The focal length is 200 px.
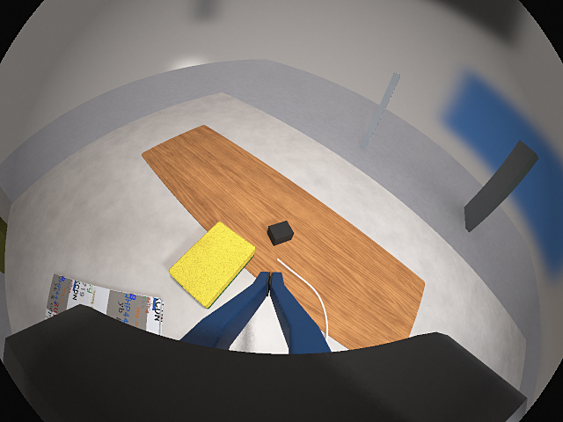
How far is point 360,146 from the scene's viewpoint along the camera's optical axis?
1.969m

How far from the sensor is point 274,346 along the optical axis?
0.721 feet

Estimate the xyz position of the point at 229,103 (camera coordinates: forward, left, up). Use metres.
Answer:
(0.627, 0.190, 0.391)

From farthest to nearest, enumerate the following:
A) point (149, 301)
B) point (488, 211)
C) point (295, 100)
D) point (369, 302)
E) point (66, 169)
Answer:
point (295, 100), point (488, 211), point (66, 169), point (369, 302), point (149, 301)

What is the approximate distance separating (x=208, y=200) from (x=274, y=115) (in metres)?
2.017

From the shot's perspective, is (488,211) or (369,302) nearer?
(369,302)

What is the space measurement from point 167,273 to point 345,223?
0.324 meters

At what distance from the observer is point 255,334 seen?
226 mm

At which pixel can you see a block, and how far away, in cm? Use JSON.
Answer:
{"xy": [280, 233], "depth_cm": 30.5}

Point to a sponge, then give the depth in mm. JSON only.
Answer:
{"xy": [212, 264], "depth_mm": 246}

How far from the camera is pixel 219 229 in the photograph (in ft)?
0.922

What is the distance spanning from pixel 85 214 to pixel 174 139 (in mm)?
290

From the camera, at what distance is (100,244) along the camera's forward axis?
242mm

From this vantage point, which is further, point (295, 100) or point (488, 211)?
point (295, 100)

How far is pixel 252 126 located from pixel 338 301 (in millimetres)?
503

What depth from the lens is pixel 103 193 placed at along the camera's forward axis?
303 millimetres

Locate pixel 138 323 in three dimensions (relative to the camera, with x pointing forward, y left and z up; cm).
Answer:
(18.5, 19.1, -15.0)

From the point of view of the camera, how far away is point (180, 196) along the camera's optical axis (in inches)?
13.28

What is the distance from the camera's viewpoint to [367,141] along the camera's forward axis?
1.883m
